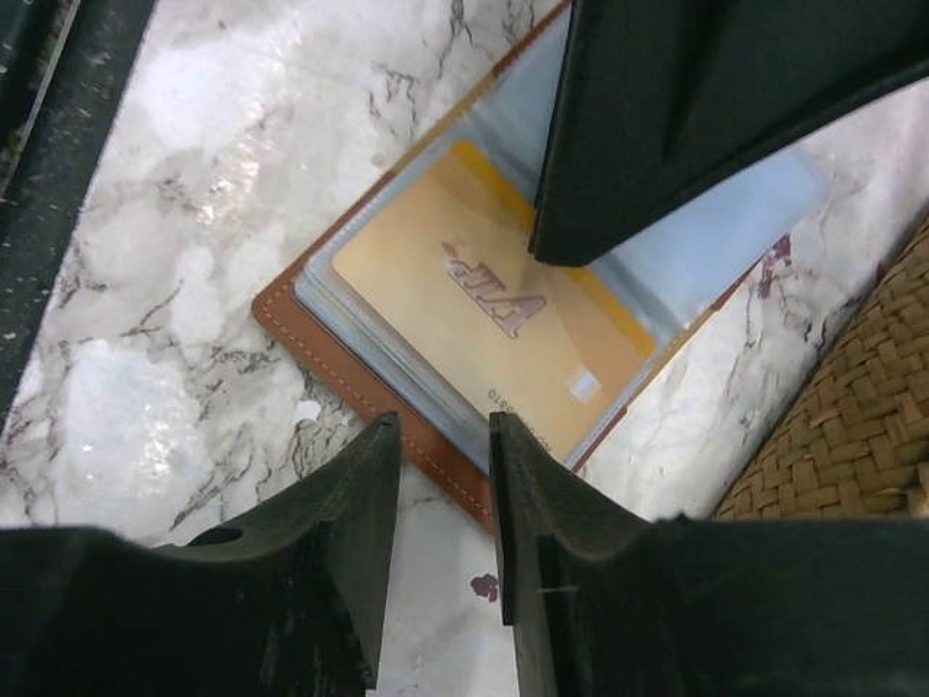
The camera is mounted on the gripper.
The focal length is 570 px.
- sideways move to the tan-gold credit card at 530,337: 2.3 cm right
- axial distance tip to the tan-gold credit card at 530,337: 2.7 cm
